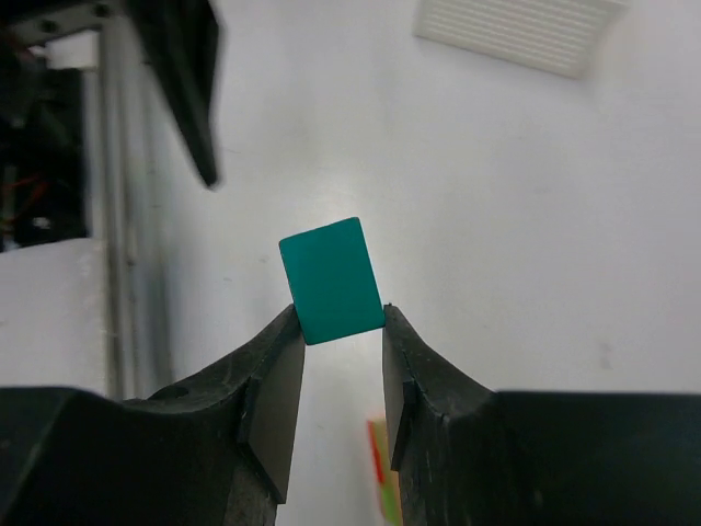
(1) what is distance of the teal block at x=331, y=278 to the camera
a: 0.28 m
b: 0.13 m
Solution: b: 0.13 m
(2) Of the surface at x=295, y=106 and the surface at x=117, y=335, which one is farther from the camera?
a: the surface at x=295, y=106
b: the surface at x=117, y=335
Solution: a: the surface at x=295, y=106
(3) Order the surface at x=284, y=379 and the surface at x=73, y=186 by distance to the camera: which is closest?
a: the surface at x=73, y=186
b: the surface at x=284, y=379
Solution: b: the surface at x=284, y=379
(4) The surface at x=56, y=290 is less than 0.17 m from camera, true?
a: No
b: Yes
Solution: a: No
